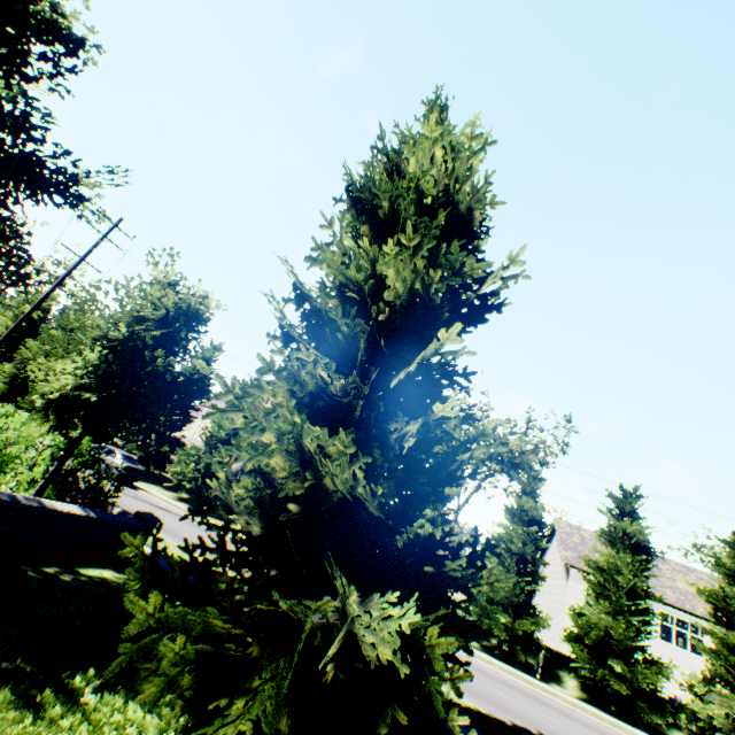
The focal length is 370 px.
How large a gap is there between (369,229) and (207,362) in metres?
29.7

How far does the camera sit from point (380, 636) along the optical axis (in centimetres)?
352

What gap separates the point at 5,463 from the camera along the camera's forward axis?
838 cm

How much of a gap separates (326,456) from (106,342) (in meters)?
6.83

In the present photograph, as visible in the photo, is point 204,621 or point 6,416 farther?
point 6,416

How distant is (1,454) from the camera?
856 centimetres

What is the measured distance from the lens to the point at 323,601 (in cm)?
359

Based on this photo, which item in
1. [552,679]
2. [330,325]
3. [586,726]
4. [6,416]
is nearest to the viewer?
[330,325]

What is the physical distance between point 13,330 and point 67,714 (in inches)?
773

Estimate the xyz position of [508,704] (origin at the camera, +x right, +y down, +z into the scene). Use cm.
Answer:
(418, 1001, 1091)

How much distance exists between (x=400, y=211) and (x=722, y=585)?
28875 mm

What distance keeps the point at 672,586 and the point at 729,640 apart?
517 inches

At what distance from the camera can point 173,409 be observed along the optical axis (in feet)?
29.2

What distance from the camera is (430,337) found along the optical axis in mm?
5645

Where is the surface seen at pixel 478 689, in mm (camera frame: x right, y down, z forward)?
(3355, 9752, 11125)

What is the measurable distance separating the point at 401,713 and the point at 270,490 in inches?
101

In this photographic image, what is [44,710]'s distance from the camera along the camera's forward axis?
319cm

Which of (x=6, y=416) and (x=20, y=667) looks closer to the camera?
(x=20, y=667)

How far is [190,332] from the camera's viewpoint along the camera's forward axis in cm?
868

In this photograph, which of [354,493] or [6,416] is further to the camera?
[6,416]

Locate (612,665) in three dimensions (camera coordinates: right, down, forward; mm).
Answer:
(12666, 15395, 18984)

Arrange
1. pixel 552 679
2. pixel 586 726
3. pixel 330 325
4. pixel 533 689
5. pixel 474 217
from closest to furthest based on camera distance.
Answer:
1. pixel 330 325
2. pixel 474 217
3. pixel 586 726
4. pixel 533 689
5. pixel 552 679

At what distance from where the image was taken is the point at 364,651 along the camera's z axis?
3.61 meters
